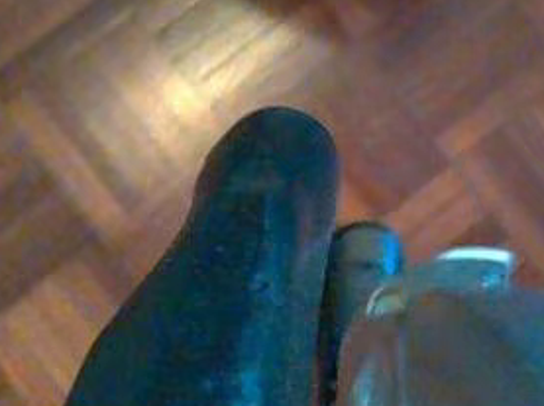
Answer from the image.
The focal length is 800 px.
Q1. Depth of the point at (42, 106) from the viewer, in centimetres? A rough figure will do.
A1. 62 cm

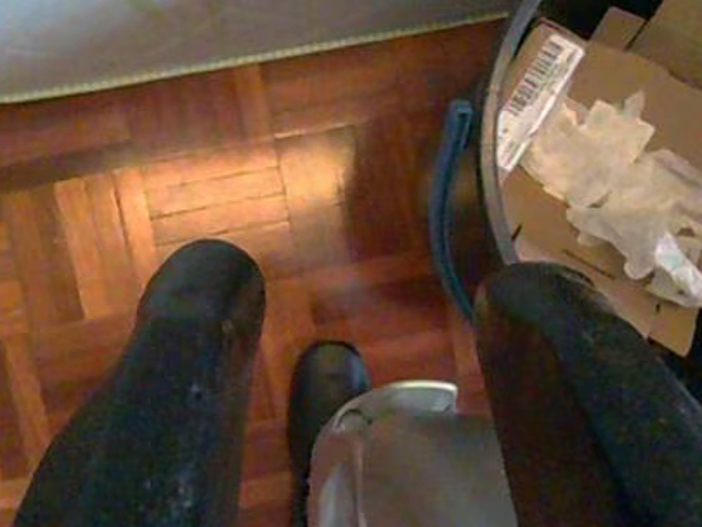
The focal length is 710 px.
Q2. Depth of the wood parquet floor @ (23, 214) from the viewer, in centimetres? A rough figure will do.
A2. 58 cm

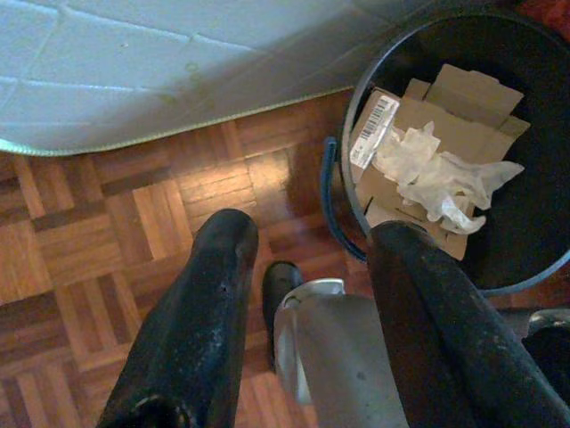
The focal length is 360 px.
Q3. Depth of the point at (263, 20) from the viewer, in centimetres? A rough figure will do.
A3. 30 cm

